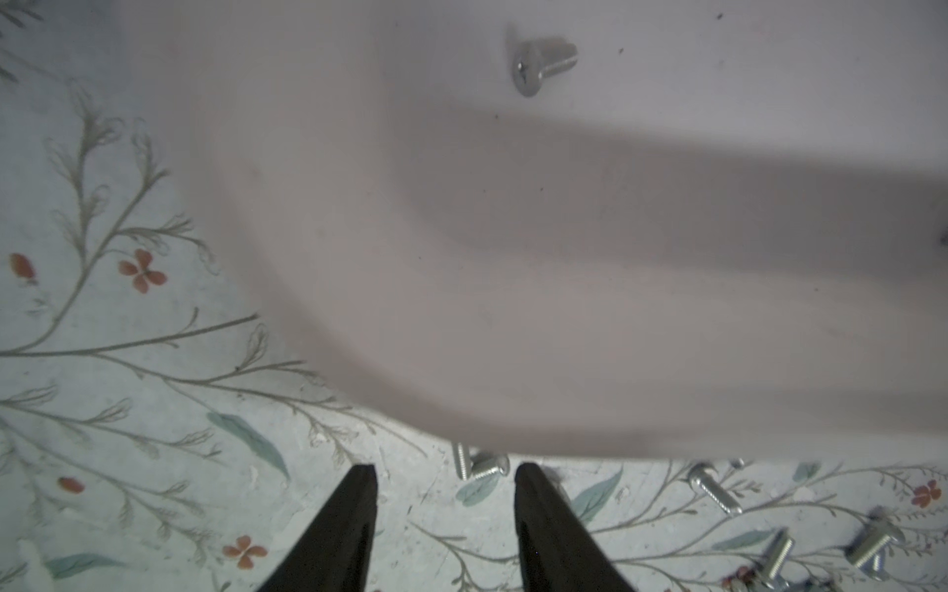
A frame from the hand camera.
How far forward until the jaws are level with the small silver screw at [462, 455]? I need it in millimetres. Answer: 20 mm
